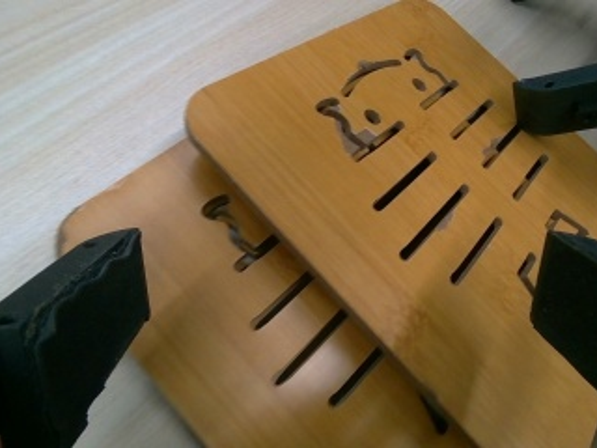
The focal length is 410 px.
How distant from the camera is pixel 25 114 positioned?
129mm

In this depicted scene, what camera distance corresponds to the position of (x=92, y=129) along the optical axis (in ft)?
0.432

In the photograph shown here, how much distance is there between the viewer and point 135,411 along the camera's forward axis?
10.4 cm

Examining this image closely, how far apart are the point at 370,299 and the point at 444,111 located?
81 mm

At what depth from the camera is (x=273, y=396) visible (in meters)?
0.105

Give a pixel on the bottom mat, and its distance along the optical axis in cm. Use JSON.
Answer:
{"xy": [215, 318], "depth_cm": 10.9}

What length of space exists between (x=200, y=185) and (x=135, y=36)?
0.236 ft

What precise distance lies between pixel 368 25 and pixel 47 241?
0.440ft

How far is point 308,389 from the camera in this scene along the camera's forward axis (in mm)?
108

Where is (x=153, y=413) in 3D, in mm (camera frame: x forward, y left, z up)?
(105, 38, -49)

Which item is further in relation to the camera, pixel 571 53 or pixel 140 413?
pixel 571 53

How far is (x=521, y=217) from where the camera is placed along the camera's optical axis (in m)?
0.139

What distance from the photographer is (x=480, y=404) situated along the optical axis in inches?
4.25

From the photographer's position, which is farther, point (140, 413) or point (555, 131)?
point (555, 131)

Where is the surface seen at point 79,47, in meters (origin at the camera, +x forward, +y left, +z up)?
(0.143, 0.078, 0.063)

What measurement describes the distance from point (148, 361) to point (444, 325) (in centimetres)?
8.1

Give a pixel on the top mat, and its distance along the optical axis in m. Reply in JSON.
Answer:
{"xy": [430, 178], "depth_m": 0.135}

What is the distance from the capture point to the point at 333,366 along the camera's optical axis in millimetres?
111

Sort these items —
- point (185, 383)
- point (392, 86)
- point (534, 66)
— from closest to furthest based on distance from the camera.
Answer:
point (185, 383)
point (392, 86)
point (534, 66)
